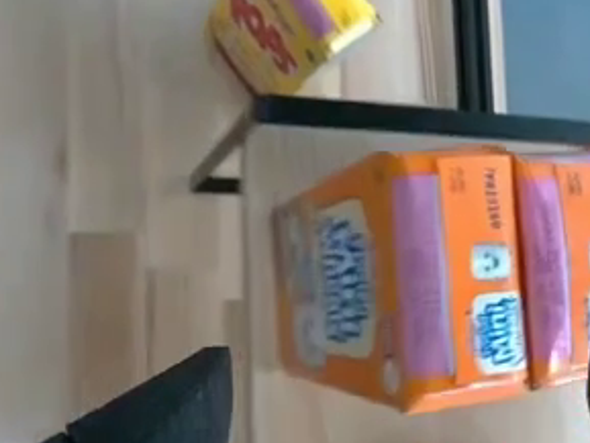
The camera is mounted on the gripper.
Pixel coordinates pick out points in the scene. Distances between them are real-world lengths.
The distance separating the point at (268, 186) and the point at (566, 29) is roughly 158.0 centimetres.
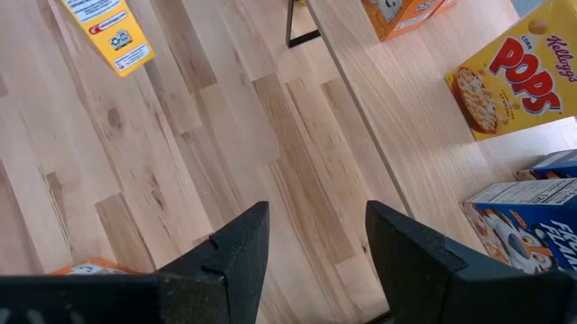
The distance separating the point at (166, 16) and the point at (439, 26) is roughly 37.2 centimetres.
